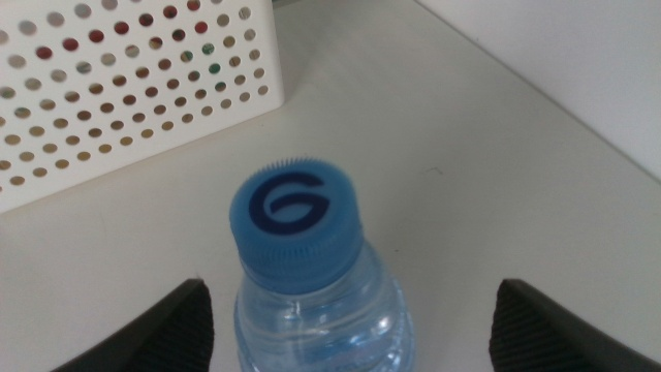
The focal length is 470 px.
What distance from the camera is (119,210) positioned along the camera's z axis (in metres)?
0.335

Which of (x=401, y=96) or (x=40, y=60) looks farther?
(x=401, y=96)

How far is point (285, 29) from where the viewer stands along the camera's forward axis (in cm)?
47.2

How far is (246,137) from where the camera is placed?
375mm

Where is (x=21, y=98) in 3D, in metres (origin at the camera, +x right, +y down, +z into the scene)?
(-0.192, -0.053, 0.290)

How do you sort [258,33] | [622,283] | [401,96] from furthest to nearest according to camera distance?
1. [401,96]
2. [258,33]
3. [622,283]

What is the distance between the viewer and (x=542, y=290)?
262 mm

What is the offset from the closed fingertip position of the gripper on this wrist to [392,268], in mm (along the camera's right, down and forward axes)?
(31, 18, 163)

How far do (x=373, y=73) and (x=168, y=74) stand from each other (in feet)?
0.573

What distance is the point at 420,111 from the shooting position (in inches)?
14.64

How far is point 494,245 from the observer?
0.933ft

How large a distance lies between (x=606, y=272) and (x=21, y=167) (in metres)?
0.378

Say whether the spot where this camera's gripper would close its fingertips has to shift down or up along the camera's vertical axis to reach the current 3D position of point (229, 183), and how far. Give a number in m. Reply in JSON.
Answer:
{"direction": "up", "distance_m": 0.033}

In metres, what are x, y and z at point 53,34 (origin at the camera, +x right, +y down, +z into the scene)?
(-0.162, -0.088, 0.273)

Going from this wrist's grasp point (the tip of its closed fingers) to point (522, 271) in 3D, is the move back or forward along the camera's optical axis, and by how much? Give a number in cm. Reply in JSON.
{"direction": "forward", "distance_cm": 15.3}

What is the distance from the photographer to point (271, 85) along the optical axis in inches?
14.68

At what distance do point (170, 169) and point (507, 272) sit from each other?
24.8 cm

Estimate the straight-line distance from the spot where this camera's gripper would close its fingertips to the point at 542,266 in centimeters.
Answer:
19.3

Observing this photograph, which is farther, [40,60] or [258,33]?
[258,33]

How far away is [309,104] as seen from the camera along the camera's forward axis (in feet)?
1.291

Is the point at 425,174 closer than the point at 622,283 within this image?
No

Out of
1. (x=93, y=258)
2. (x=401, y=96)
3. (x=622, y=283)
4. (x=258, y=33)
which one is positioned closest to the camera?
(x=622, y=283)

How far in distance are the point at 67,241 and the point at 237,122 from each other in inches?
5.94

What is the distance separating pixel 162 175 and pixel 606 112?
32.6 cm

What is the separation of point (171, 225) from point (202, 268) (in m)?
0.045

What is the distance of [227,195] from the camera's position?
33.4cm

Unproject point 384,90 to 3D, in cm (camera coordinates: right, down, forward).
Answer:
(4.6, -8.0, 39.5)
